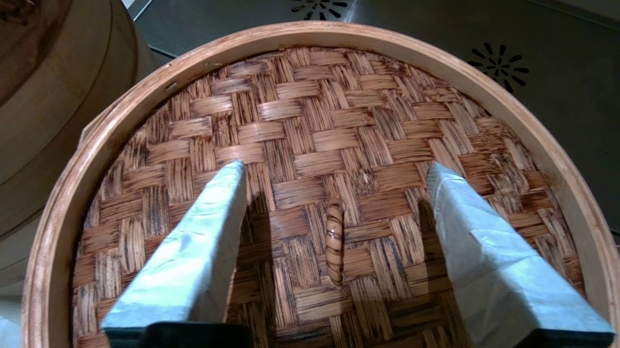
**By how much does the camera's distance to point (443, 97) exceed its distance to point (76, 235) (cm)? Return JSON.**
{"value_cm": 3.0}

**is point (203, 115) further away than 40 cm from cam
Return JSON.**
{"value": false}

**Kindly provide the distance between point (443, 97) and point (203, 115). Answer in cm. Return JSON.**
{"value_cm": 14.1}

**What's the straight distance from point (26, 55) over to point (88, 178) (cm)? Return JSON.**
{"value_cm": 6.4}

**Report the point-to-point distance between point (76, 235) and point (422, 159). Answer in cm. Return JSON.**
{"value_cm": 18.1}

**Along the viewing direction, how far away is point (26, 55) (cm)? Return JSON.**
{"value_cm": 14.8}

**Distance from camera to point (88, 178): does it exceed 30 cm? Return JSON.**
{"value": false}

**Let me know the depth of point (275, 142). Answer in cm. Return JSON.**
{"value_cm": 16.6}

